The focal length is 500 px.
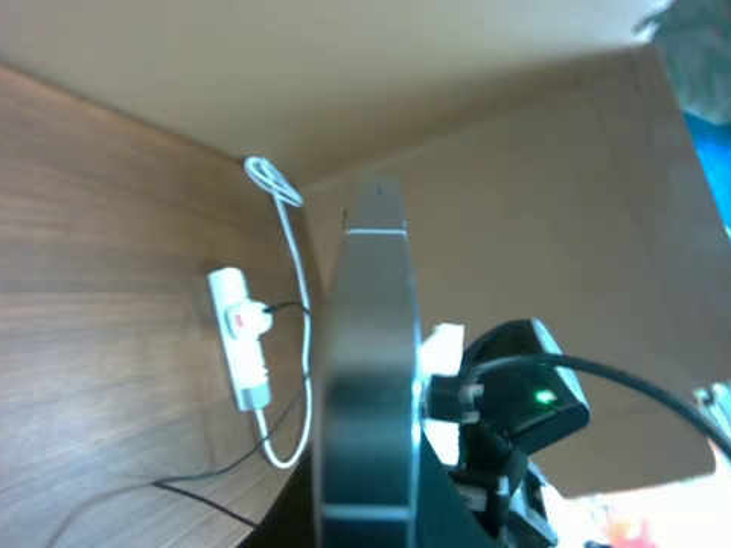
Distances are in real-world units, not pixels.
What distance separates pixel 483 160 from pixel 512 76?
18.0 cm

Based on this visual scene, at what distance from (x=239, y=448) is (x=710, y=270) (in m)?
0.84

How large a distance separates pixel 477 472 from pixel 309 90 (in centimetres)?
62.0

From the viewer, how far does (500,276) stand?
98.5 centimetres

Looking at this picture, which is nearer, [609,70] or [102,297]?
[102,297]

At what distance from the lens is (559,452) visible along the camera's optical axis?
0.92 metres

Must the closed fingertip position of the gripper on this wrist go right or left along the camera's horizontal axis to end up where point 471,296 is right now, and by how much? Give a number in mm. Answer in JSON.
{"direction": "right", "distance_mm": 214}

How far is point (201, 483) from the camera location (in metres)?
0.57

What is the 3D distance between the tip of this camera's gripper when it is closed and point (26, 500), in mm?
424

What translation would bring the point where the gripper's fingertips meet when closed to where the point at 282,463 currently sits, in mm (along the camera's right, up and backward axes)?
(-125, -250, -644)

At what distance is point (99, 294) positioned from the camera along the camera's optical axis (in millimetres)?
515

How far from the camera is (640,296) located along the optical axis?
901mm

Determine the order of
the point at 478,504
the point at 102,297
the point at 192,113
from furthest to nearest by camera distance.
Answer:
the point at 192,113
the point at 102,297
the point at 478,504

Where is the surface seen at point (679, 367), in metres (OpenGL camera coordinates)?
(0.569, -0.170, -0.874)

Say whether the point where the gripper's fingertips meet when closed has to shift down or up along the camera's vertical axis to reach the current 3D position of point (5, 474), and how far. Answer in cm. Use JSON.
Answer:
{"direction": "down", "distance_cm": 12.1}

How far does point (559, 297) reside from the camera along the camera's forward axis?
0.95 m

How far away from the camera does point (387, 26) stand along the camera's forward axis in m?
0.61

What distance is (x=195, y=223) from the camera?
71.1cm

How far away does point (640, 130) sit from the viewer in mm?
913

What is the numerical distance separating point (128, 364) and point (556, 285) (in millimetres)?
757

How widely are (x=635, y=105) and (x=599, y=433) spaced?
620 mm

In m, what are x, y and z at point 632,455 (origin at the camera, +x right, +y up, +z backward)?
(0.492, -0.335, -0.890)

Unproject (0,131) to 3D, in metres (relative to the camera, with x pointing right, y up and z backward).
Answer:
(-0.339, 0.132, -0.461)

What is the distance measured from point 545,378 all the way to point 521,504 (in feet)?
0.32

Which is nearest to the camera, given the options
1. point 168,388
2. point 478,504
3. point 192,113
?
point 478,504

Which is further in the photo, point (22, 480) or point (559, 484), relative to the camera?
point (559, 484)

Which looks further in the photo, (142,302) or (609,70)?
(609,70)
